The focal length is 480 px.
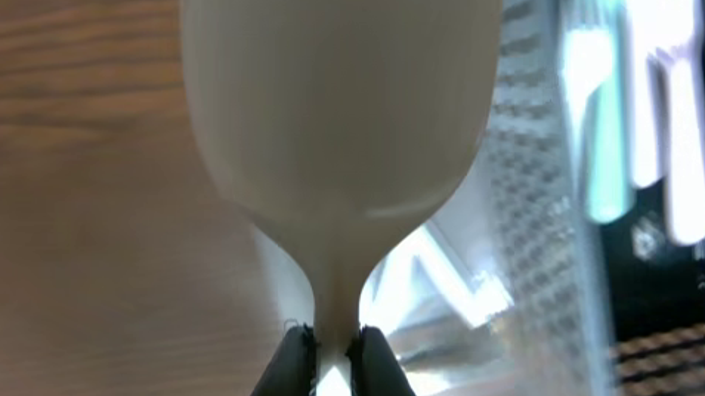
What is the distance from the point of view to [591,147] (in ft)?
0.895

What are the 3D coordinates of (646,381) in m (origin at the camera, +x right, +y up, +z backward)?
(0.153, -0.096, -0.260)

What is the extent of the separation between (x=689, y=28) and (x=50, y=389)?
425mm

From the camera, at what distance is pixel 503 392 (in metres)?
0.310

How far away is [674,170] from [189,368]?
1.011ft

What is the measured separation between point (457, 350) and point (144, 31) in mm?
262

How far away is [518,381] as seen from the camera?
0.308 m

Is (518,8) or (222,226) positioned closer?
(518,8)

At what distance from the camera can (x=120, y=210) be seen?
273 mm

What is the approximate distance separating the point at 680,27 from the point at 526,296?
0.538 feet

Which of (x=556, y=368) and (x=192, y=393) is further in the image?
(x=192, y=393)

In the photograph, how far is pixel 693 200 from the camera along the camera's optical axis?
0.280 m

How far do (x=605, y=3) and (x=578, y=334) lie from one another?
0.559ft

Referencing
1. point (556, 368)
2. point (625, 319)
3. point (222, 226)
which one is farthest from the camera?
point (625, 319)

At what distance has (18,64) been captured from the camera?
253mm

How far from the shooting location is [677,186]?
0.913 feet

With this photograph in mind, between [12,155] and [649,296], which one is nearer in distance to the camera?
[12,155]

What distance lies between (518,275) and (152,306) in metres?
0.215

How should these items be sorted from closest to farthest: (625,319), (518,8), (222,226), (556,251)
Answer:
(518,8), (556,251), (222,226), (625,319)

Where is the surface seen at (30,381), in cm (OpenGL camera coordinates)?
(-20.3, -11.6, -29.3)

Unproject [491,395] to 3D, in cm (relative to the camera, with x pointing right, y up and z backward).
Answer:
(8.7, -12.4, -31.0)

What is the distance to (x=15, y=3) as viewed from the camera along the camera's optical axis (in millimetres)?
246

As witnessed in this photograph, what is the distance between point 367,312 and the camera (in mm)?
295
